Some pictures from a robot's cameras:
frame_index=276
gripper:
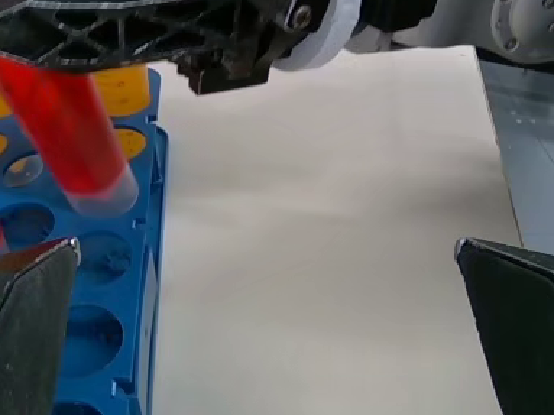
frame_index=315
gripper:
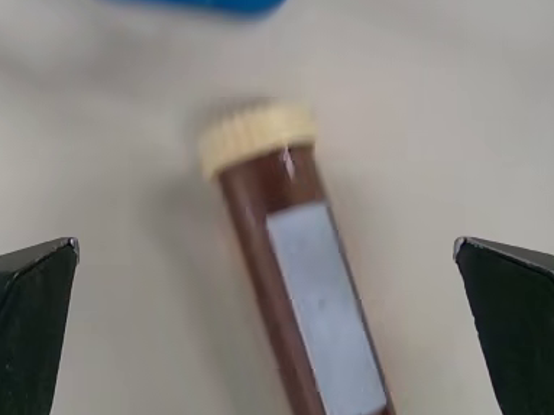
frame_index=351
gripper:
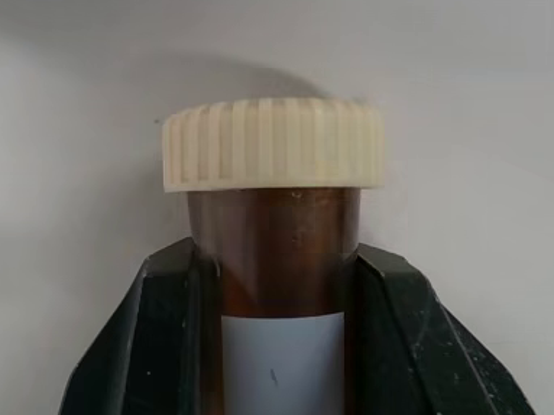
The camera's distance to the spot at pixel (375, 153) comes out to 3in.
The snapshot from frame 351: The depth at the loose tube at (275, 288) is 3in.
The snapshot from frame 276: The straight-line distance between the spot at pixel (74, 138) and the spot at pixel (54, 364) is 5in.
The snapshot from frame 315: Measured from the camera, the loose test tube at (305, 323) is 6in away.
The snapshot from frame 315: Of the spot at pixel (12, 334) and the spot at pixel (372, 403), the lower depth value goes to the spot at pixel (12, 334).
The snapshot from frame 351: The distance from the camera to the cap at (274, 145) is 3in.
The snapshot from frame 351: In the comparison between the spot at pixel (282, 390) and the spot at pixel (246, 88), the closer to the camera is the spot at pixel (282, 390).
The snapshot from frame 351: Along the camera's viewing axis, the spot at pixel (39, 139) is 4in out.
